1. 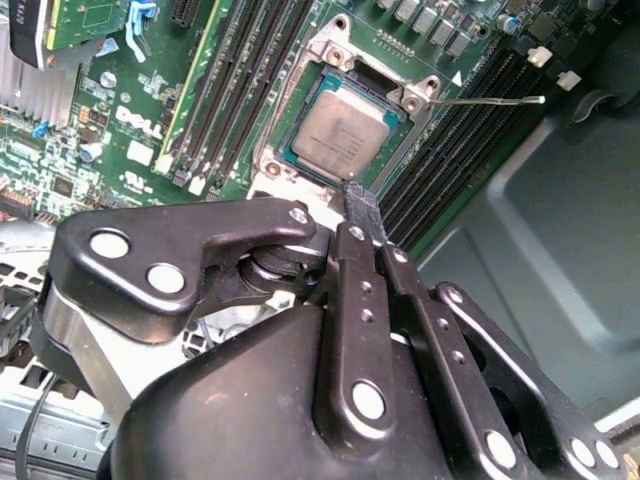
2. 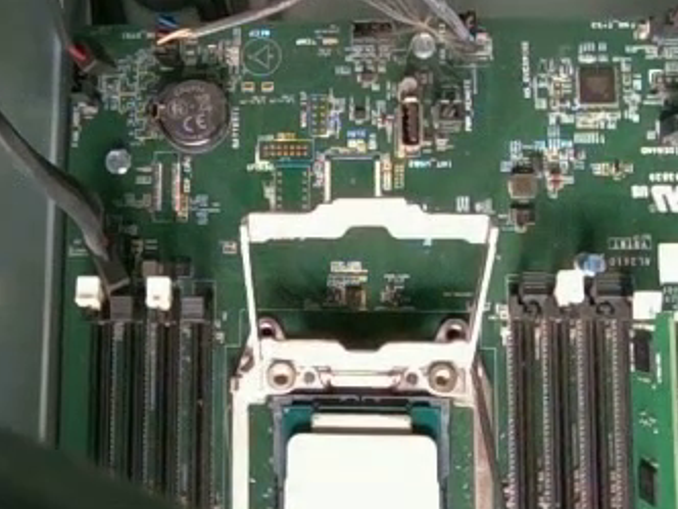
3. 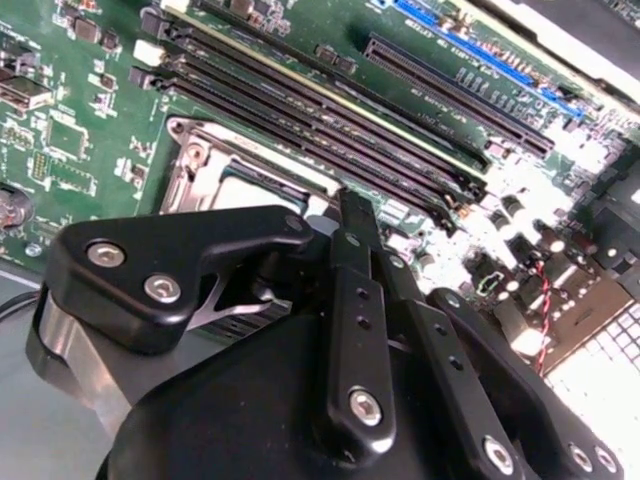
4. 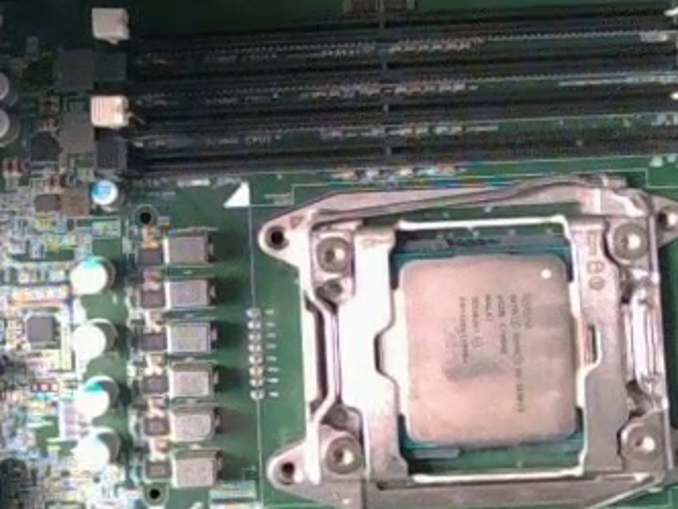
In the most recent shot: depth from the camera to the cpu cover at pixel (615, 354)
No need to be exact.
Close to 192 millimeters.
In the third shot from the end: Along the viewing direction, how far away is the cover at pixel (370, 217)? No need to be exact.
Depth: 192 millimeters.
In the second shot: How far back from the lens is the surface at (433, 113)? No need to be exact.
It's about 243 millimeters away.
